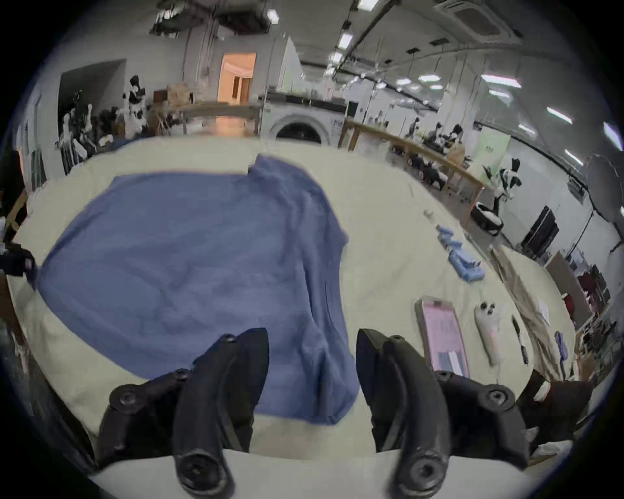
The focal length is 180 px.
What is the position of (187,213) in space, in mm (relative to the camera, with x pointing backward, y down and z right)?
(-285, -66, -228)

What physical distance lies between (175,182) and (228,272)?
305 millimetres

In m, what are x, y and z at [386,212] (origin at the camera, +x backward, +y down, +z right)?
(-0.442, -0.096, 0.191)

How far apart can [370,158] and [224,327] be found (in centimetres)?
100.1

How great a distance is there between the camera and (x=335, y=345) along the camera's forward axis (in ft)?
0.587

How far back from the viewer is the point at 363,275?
0.273m

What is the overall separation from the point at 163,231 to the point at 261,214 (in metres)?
0.179

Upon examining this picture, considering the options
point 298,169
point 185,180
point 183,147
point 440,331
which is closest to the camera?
point 440,331

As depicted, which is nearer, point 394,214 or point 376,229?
point 376,229

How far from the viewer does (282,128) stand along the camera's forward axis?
44.96 inches

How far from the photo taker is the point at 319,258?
26.2 cm

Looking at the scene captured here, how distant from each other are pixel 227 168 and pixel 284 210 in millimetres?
275

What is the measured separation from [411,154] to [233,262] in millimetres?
5777

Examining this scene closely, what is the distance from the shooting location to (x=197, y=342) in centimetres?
15.4

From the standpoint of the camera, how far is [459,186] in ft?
10.513

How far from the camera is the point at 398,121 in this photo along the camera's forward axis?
17.583 feet

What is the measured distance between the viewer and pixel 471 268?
34.5 centimetres

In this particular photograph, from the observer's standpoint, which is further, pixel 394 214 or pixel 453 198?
pixel 453 198

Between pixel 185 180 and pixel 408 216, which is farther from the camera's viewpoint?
pixel 408 216

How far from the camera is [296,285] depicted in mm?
232

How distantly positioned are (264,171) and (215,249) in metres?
0.220

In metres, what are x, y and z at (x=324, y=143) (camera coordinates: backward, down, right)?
(-1.233, -0.790, 0.094)

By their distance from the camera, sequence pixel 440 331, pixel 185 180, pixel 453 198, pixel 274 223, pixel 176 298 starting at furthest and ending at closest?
pixel 453 198, pixel 185 180, pixel 274 223, pixel 440 331, pixel 176 298
